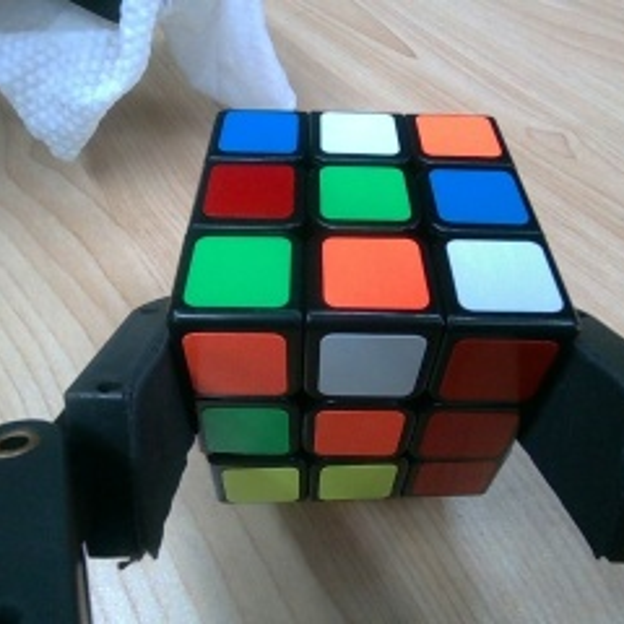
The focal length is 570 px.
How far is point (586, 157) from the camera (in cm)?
20.2
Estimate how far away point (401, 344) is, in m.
0.071
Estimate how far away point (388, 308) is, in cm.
6.9
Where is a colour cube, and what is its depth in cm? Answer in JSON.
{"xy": [373, 321], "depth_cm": 6.8}
